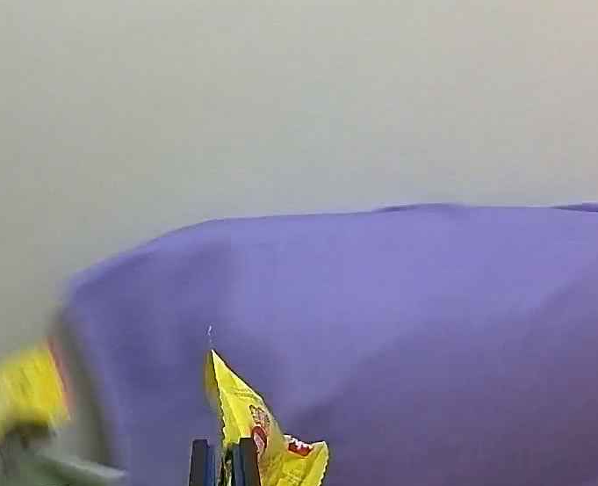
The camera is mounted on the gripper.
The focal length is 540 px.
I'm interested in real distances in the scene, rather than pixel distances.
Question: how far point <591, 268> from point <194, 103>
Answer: 42.1 centimeters

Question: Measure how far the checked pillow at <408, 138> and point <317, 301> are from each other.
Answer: I don't see a checked pillow.

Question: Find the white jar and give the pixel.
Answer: I can't see the white jar here.

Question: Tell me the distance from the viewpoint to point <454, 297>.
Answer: 44.2 centimeters

